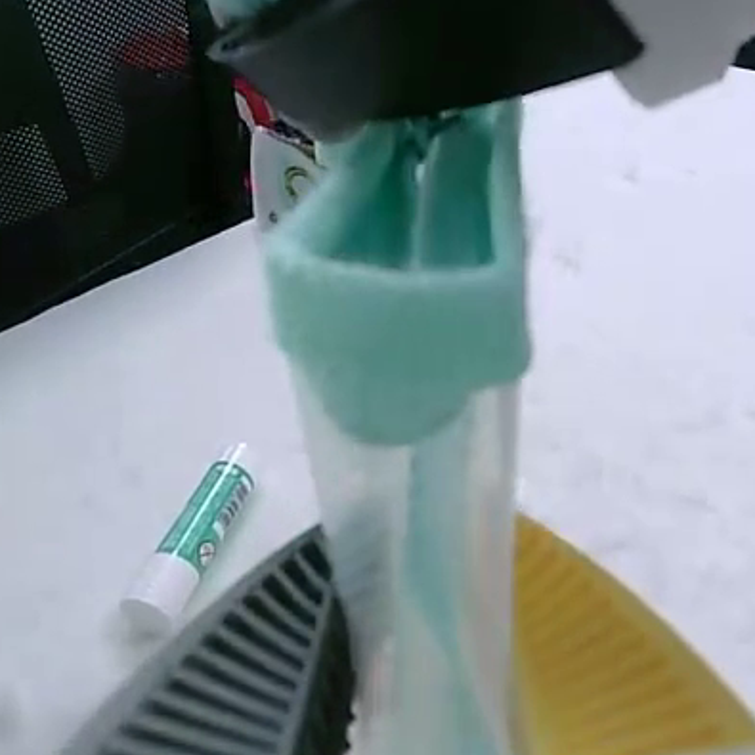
**How long is it, the green glue stick?
A) 4cm
B) 7cm**
B

**Let's figure out how wide the green glue stick is. Round it.**
2cm

